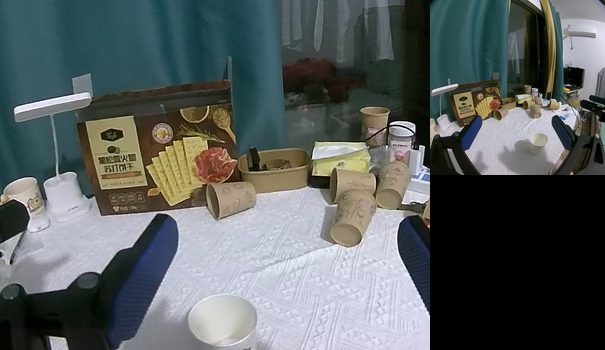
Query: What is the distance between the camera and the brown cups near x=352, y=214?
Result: 45.2 centimetres
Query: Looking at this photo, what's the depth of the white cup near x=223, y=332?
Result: 34.9 centimetres
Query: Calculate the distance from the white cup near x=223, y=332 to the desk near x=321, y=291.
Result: 15.2 centimetres
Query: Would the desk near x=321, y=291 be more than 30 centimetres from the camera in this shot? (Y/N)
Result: Y
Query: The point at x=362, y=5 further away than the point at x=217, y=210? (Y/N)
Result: Y
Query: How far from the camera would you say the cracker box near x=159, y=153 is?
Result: 61.6 centimetres
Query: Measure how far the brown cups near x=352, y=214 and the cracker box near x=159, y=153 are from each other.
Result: 38.5 centimetres
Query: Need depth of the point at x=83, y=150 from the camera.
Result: 61.1 centimetres
